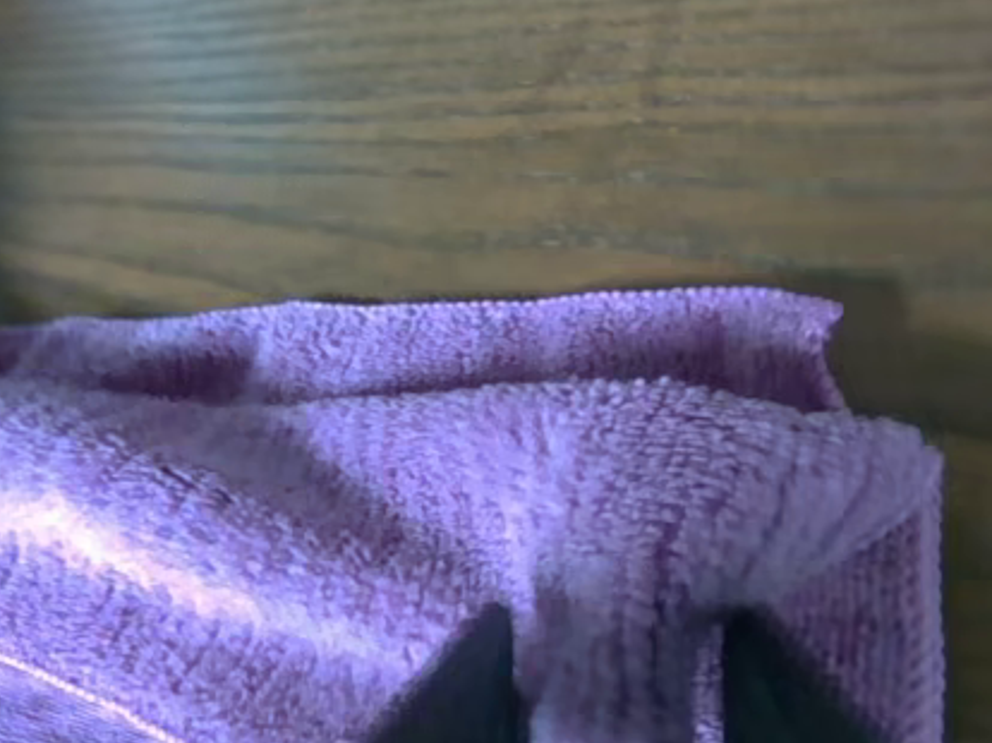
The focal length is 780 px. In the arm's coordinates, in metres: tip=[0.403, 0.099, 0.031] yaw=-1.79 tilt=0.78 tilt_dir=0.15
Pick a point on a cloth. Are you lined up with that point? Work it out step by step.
Cloth: pixel (195, 511)
Spot straight below the gripper: (604, 660)
Gap right in the picture ≈ -0.089 m
Gap up in the picture ≈ 0.022 m
Picture right, in the arm's axes = (cos(yaw), sin(yaw)) = (cos(-1.79), sin(-1.79)) = (-0.217, -0.976)
Picture up, in the arm's axes = (-sin(yaw), cos(yaw)) = (0.976, -0.217)
Move = gap right × picture right + gap up × picture up = -0.089 × (-0.217, -0.976) + 0.022 × (0.976, -0.217) = (0.041, 0.082) m
New position = tip + move = (0.403, 0.099) + (0.041, 0.082) = (0.444, 0.181) m
Distance to move = √(0.041² + 0.082²) = 0.092 m
Lined up (within 0.02 m)? 0.092 ≥ 0.02, so no
